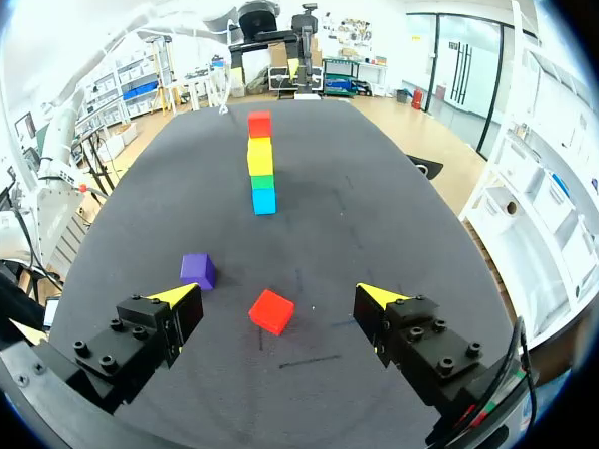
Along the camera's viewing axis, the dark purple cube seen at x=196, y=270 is 19.8 cm out.
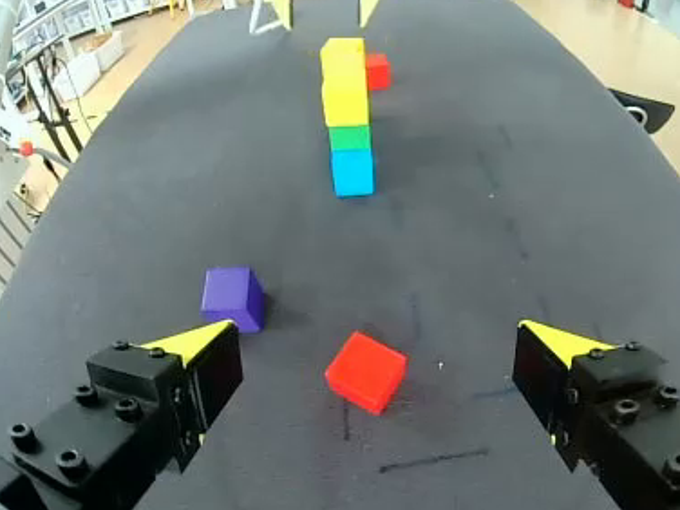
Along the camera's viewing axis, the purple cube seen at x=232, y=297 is 21.9 cm out.
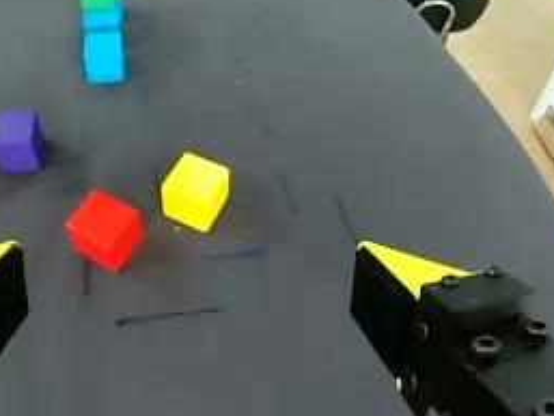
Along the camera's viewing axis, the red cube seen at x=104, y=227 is 23.4 cm out.
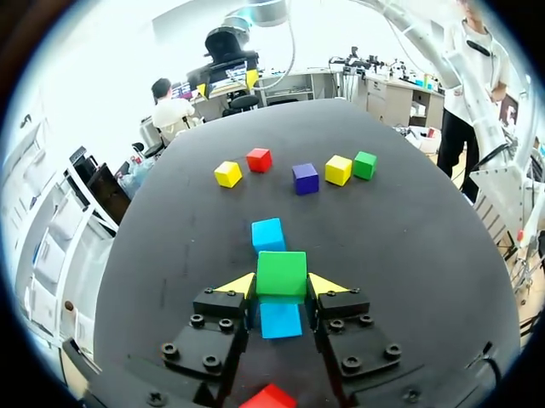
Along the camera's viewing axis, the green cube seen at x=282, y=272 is 10.6 cm out.
